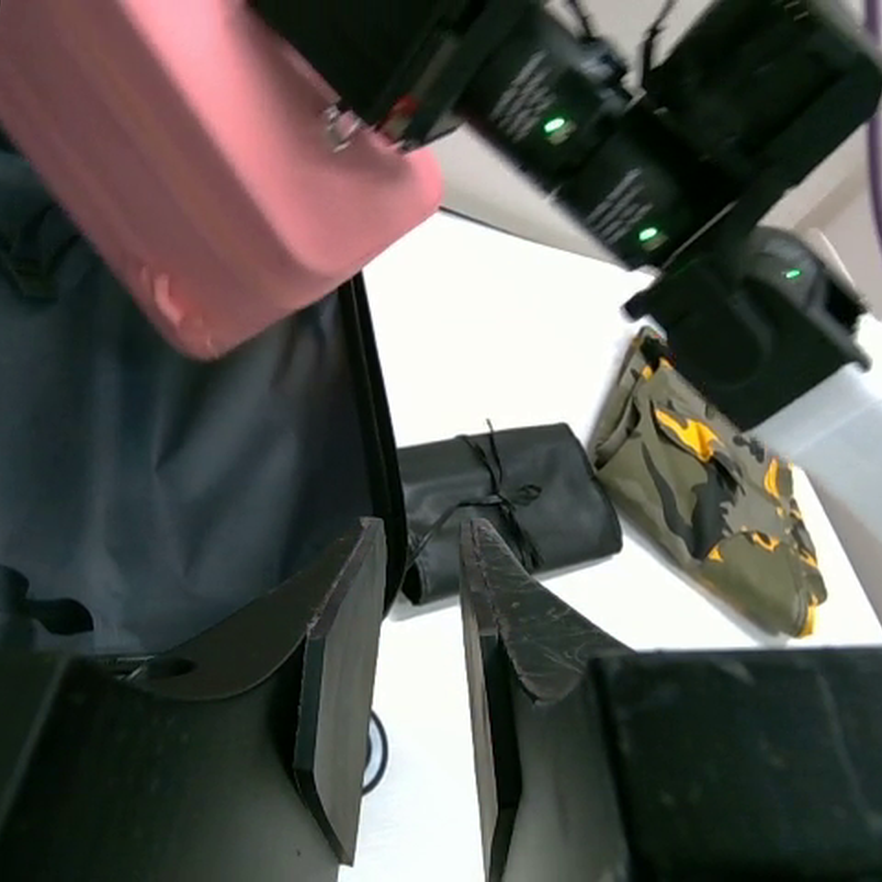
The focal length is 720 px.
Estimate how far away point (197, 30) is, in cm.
27.8
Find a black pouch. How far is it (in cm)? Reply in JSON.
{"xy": [524, 478], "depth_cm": 58.9}
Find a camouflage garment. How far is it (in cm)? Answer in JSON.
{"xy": [691, 482], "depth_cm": 67.3}
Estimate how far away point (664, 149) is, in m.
0.27
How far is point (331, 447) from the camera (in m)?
0.44
